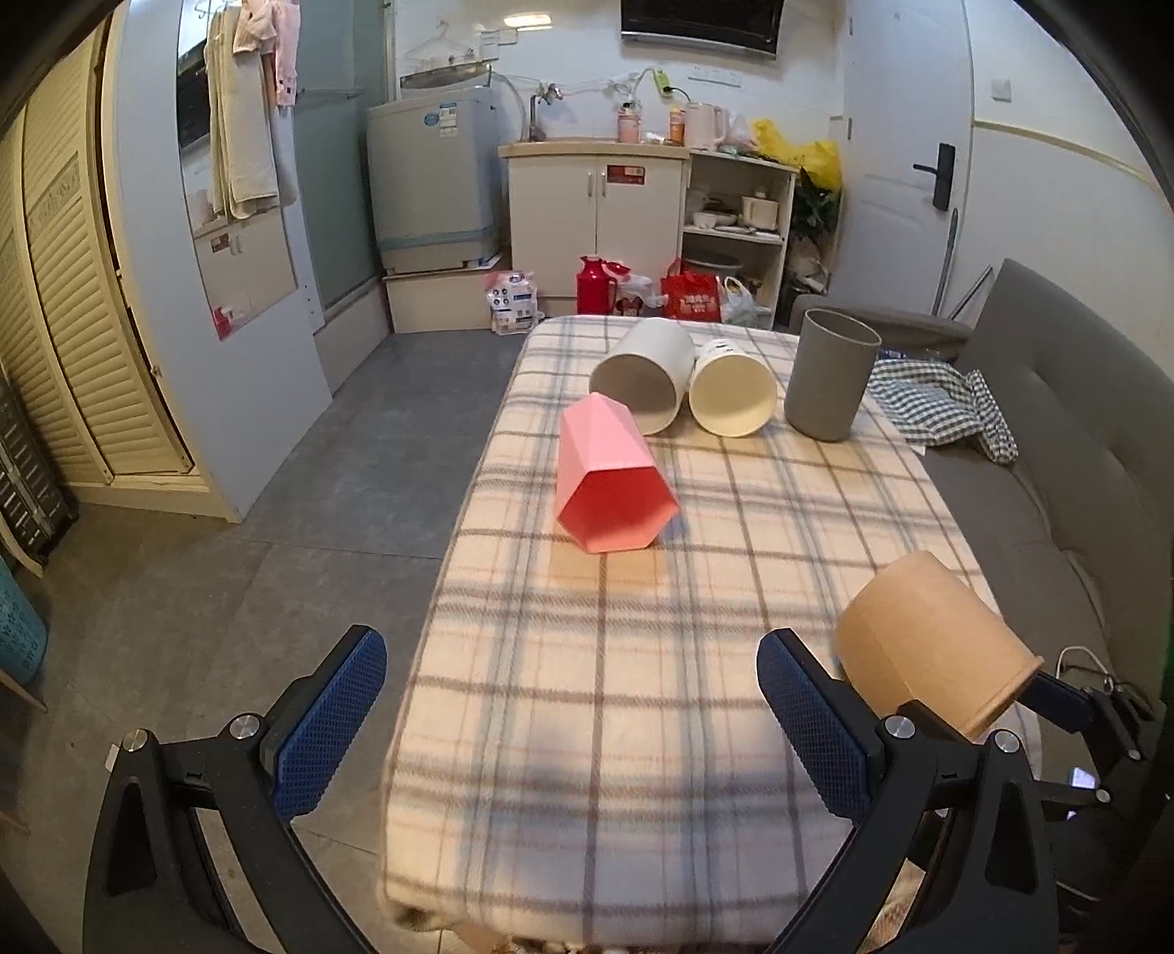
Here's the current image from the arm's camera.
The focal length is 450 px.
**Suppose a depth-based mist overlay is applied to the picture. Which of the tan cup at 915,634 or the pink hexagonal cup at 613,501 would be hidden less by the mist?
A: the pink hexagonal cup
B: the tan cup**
B

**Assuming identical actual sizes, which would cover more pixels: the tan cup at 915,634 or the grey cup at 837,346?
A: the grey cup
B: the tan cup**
B

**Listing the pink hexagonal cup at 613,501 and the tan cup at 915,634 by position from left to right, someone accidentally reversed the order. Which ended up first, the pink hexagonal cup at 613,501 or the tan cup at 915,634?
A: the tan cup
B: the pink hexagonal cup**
A

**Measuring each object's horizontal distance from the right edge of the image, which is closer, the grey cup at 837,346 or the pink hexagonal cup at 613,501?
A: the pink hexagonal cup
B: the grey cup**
B

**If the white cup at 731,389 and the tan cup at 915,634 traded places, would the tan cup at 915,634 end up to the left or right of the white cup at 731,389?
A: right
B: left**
B

